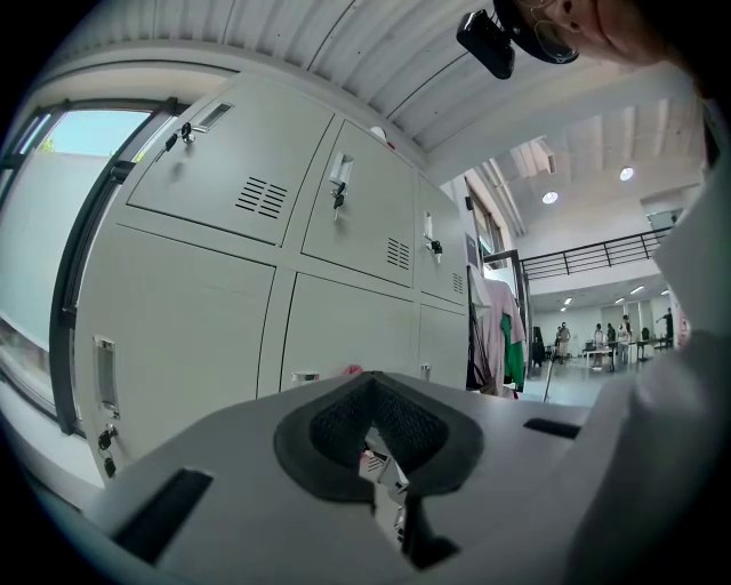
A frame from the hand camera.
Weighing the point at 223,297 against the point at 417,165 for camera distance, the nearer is the point at 223,297.
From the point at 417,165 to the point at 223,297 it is 1.619 m.
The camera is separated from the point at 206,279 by 0.173 m.
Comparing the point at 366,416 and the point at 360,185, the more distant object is the point at 360,185.
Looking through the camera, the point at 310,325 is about 0.250 m away.
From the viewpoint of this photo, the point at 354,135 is 0.361 m away.
